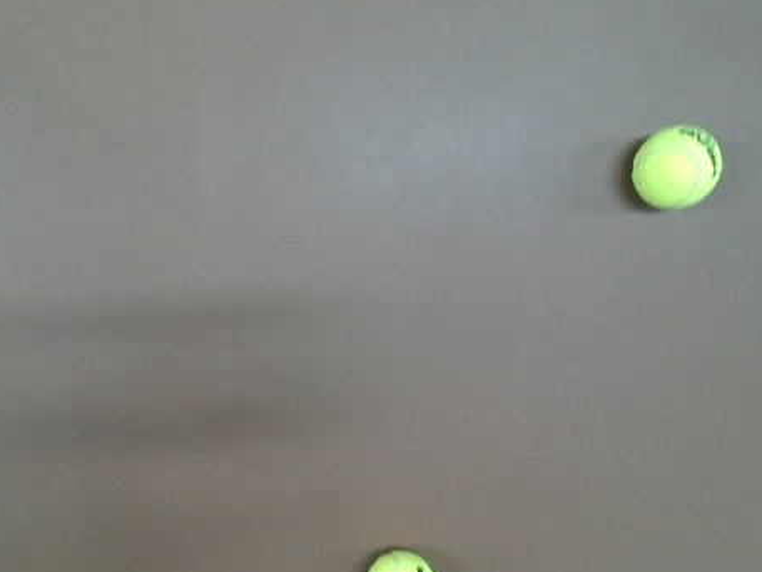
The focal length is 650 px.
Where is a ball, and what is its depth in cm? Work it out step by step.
Pixel: (677, 163)
Endpoints: (676, 126), (676, 208)
Span in pixels = 208 - 126 = 82 px
True span ~ 6.5 cm
Depth = focal length * true span / span in pixels = 650 * 6.5 / 82 = 51.5 cm
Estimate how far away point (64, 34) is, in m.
0.554
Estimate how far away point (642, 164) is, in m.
0.534
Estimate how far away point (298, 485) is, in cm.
64.8
